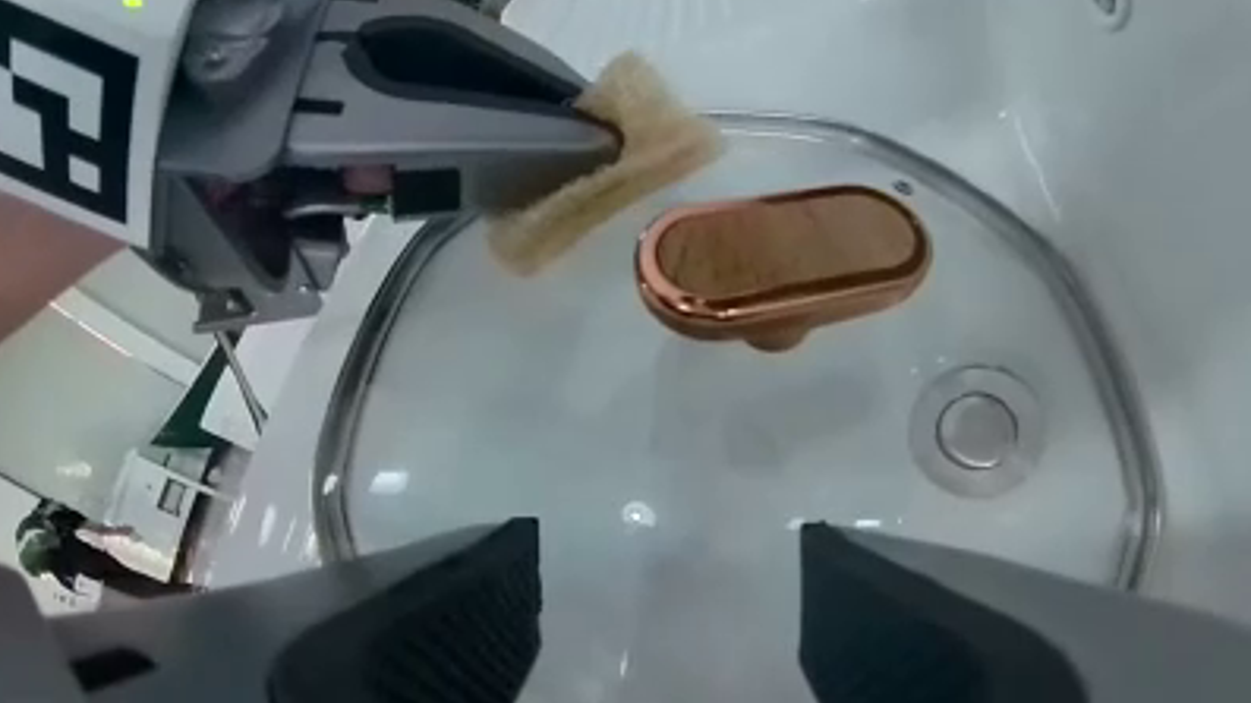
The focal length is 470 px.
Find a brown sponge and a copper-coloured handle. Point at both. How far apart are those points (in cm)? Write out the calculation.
Brown sponge: at (647, 149), depth: about 15.8 cm
Copper-coloured handle: at (783, 260), depth: about 11.1 cm
Offset across the image: about 5.3 cm
Depth offset = 15.8 - 11.1 = 4.7 cm
Straight-line distance = sqrt(offset across the image^2 + depth offset^2) = sqrt(5.3^2 + 4.7^2) = 7.1 cm
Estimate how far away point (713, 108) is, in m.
0.27
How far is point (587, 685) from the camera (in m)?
0.19
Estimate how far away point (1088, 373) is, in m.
0.17
